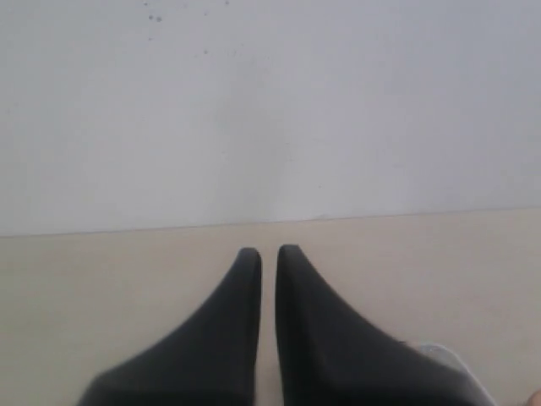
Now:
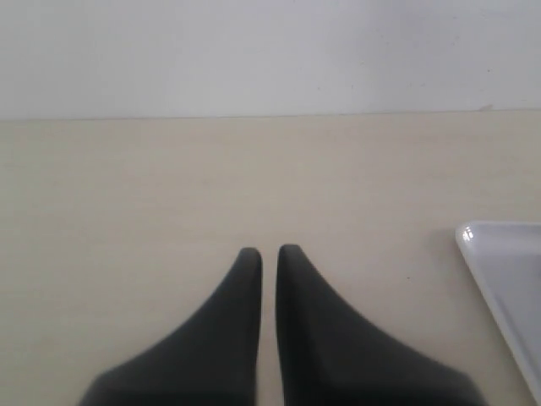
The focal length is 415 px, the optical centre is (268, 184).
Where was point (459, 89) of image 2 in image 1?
[297, 204]
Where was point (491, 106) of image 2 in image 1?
[325, 217]
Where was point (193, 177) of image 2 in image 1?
[13, 326]
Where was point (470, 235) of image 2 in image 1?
hidden
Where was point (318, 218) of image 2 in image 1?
hidden
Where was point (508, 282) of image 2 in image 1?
out of view
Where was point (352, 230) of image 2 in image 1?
hidden
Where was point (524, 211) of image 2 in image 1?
hidden
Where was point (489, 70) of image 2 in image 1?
[319, 188]
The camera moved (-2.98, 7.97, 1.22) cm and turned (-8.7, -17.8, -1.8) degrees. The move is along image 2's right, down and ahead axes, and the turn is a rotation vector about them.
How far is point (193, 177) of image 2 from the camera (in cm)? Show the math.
Same point in image 1: (13, 326)
Lens distortion: small
Without the rotation = (13, 326) rotated by (8.7, 17.8, 1.8) degrees = (169, 241)
Parallax in y = 241 - 177 = 64 px
Pixels from centre = 241 - 184 = 57 px
Depth = (focal length · move down - pixels from centre · move ahead) / parallax = (415 · 7.97 - 57 · 1.22) / 64 = (3307.55 - 69.54) / 64 = 3238.01 / 64 = 50.6 cm
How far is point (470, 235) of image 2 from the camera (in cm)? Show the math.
Same point in image 1: hidden, so can't triangulate
Estimated depth ≈ 39.8 cm
